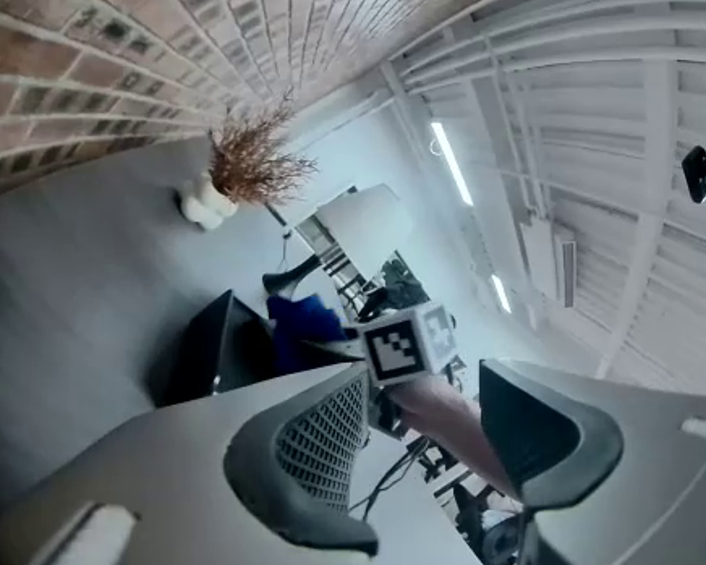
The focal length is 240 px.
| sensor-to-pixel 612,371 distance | 2.7 m. |
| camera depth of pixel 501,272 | 4.0 m. |
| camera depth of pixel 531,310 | 3.7 m. |
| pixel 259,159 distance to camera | 0.4 m. |
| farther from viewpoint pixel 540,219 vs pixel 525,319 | Pixel 525,319. |
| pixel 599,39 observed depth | 0.5 m. |
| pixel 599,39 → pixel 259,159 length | 1.9 m. |
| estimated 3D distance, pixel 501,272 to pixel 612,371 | 2.8 m. |
